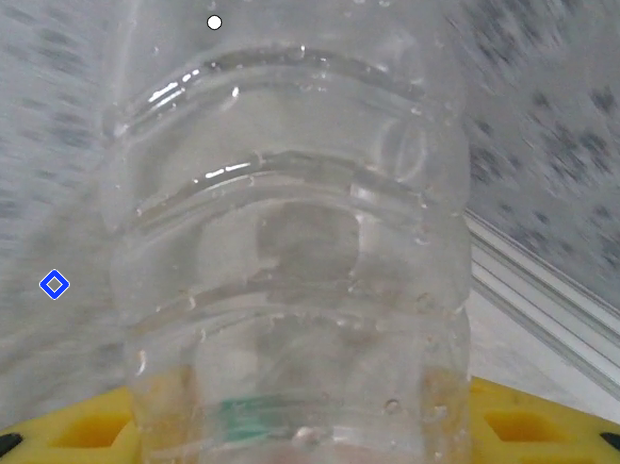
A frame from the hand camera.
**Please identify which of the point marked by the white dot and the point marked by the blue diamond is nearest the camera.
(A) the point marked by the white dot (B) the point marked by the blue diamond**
A

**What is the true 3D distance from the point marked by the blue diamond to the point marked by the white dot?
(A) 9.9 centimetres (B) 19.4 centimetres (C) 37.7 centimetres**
C

